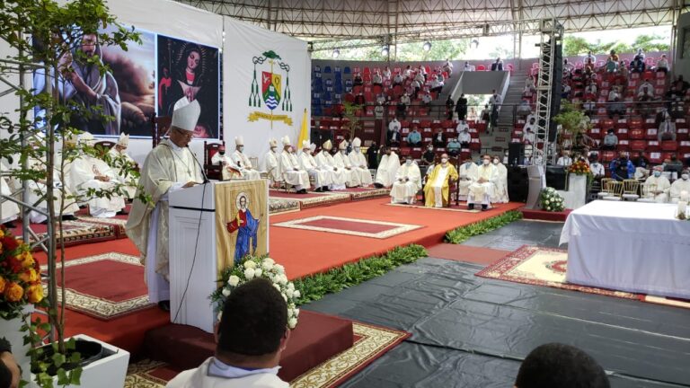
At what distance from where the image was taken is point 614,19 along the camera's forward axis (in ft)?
71.8

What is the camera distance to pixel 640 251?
17.4 ft

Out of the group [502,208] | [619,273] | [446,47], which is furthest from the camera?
[446,47]

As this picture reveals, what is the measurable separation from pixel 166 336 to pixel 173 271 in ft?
1.37

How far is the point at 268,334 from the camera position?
1320 mm

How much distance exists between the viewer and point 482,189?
1105 cm

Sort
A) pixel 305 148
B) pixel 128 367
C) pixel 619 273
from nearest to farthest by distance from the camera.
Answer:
pixel 128 367 < pixel 619 273 < pixel 305 148

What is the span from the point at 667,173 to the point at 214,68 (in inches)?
437

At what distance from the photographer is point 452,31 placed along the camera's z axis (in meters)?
24.8

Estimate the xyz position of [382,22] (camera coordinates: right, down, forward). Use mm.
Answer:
(1624, -7494, 24266)

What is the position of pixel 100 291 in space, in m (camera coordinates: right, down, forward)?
(-1.86, 0.74, 4.23)

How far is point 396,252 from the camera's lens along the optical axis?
652 cm

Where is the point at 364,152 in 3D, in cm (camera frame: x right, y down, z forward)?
(61, -131, 1747)

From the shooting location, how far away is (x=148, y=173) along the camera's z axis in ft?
12.3

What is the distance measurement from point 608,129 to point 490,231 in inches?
425

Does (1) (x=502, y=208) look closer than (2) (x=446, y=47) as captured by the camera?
Yes

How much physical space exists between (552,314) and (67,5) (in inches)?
159

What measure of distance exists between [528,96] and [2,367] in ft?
67.1

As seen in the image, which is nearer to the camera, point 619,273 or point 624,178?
point 619,273

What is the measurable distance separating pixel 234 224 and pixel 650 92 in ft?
62.0

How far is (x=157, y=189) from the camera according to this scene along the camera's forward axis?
147 inches

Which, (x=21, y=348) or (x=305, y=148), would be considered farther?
(x=305, y=148)

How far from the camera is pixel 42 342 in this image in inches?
101
